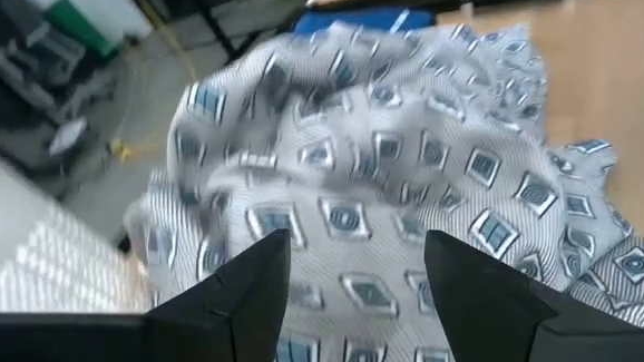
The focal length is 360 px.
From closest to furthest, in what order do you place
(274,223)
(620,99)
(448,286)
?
(448,286) → (274,223) → (620,99)

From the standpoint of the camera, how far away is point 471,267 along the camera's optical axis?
7.8cm

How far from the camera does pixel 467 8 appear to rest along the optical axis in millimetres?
450

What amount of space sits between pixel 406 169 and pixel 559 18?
0.32 meters

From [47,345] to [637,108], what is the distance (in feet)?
1.18

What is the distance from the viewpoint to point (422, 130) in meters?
0.19

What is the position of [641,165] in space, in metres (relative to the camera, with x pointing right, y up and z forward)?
(0.215, 0.010, 0.241)

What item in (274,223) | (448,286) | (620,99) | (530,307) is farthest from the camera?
(620,99)

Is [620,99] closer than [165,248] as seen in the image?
No

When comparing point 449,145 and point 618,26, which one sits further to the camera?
point 618,26

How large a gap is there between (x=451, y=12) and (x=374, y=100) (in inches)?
13.37

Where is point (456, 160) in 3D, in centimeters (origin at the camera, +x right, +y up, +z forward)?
(7.0, 1.0, 18.9)

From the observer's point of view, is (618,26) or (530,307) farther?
(618,26)

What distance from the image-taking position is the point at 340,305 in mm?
145

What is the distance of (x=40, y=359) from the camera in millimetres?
36

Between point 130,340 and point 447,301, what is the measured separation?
0.07 m

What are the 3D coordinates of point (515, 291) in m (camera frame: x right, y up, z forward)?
(0.036, -0.021, 0.067)

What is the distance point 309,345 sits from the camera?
5.62 inches

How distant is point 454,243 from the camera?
0.305 ft

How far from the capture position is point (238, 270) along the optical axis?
0.255 ft

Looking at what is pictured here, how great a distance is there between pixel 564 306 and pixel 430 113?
14.3 centimetres

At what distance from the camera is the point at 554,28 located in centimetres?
36.4

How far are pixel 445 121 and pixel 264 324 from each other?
0.492 feet
